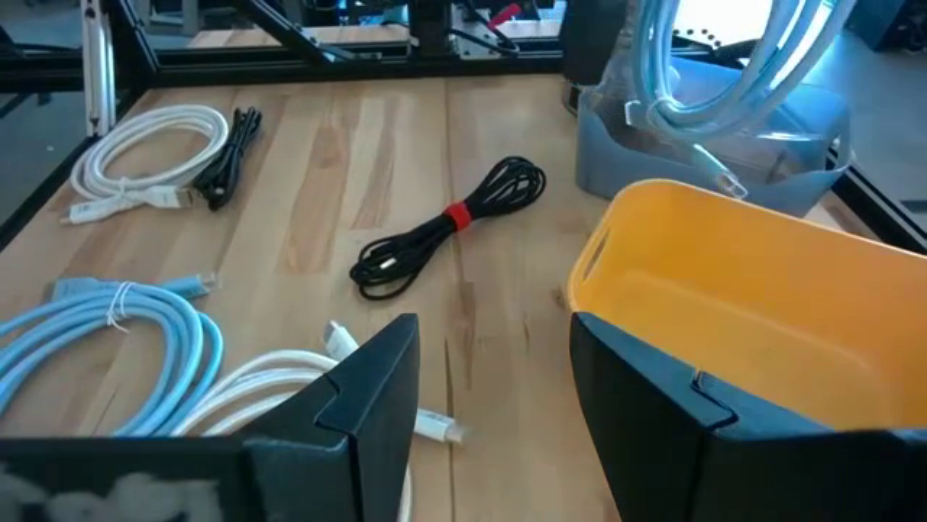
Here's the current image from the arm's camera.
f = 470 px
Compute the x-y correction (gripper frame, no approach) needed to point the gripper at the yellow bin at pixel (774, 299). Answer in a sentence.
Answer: Go 19.7 cm to the right and 7.9 cm down.
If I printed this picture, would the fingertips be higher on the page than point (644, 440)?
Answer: Yes.
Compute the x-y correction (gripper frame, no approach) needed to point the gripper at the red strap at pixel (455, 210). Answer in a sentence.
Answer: The alignment correction needed for the red strap at pixel (455, 210) in the gripper's frame is 1.6 cm to the left and 4.1 cm down.
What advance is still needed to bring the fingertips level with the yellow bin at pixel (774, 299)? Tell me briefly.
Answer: About 18.6 cm along the axis.
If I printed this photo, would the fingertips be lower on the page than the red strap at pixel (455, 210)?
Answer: Yes.
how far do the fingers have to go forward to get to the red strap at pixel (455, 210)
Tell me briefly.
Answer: Something like 27.0 cm.
